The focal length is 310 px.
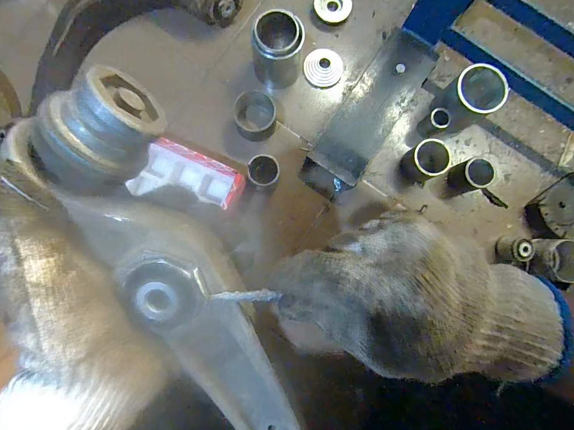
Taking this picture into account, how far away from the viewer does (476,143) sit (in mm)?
632

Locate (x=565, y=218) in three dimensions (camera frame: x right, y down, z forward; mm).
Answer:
(567, 6, 628)

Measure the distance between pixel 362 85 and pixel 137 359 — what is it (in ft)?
1.841

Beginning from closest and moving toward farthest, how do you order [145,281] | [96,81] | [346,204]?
[96,81]
[145,281]
[346,204]

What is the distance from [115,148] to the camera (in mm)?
150

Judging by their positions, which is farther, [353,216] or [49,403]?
[353,216]

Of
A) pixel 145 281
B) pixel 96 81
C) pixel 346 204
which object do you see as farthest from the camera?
pixel 346 204

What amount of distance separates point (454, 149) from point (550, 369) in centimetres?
56.7

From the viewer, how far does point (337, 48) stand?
634 millimetres

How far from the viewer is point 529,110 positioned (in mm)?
648

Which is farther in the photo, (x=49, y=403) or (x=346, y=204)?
(x=346, y=204)

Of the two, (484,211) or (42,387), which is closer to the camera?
(42,387)

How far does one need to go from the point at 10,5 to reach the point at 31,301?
78.1 centimetres

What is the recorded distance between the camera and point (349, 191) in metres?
0.585

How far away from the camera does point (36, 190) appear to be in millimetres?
144

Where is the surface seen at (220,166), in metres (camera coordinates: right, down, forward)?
(-0.106, -0.078, 0.494)

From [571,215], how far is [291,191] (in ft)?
1.885

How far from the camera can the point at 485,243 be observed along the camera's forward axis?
61.9 cm

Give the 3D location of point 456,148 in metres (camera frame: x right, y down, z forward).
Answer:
(0.345, -0.136, 0.629)

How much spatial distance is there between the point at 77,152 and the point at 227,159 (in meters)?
0.456

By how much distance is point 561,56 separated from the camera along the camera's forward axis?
647mm

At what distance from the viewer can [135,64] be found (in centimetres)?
58.8

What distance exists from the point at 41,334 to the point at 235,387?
113 mm
